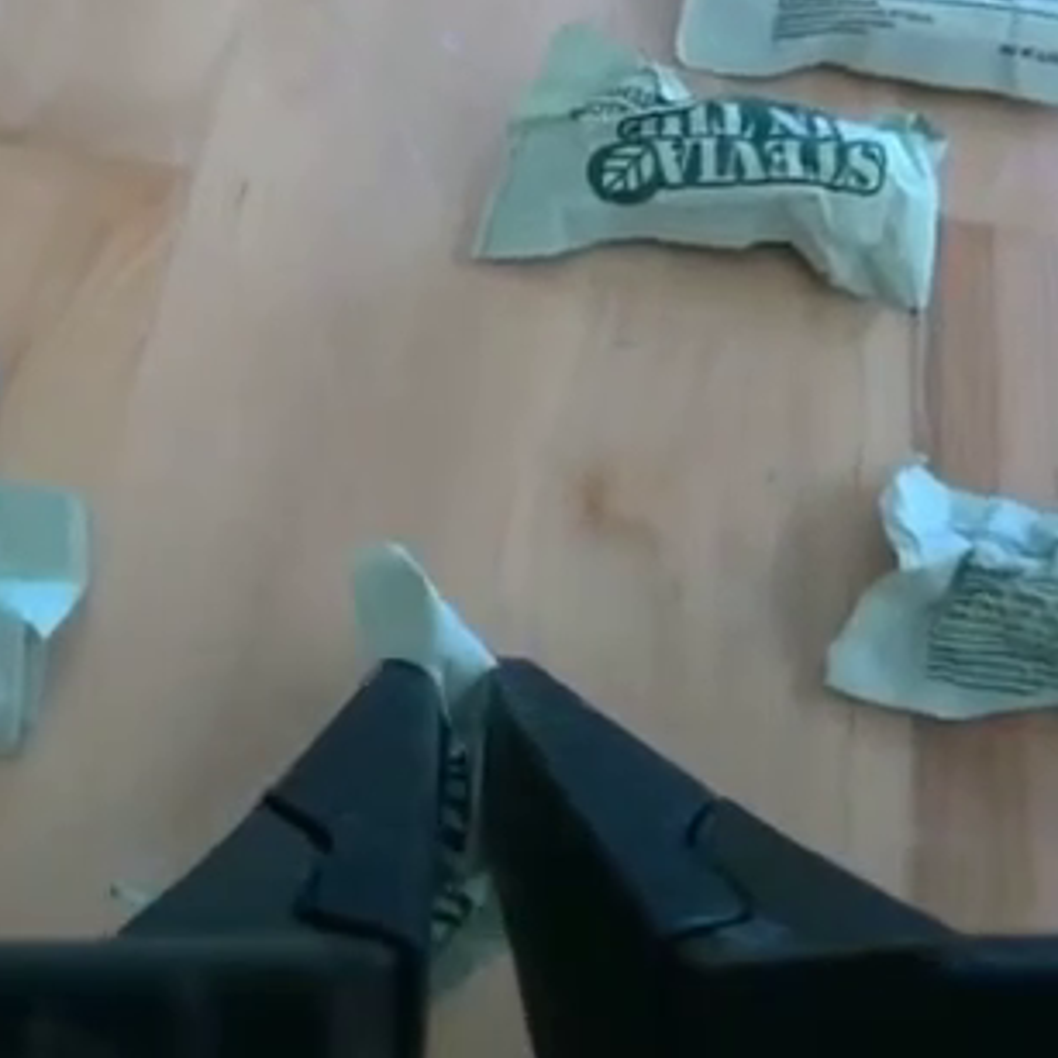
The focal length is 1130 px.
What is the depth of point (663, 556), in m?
0.119
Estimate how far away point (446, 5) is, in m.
0.148
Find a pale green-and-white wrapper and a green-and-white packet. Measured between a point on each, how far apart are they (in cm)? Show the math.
Pale green-and-white wrapper: at (646, 160), depth ~ 12.7 cm
Green-and-white packet: at (1045, 608), depth ~ 10.9 cm
Gap across the image ~ 6.0 cm
Depth gap = 12.7 - 10.9 = 1.8 cm
Distance = sqrt(gap across the image**2 + depth gap**2) = sqrt(6.0**2 + 1.8**2) = 6.3 cm
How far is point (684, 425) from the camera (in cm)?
12.5
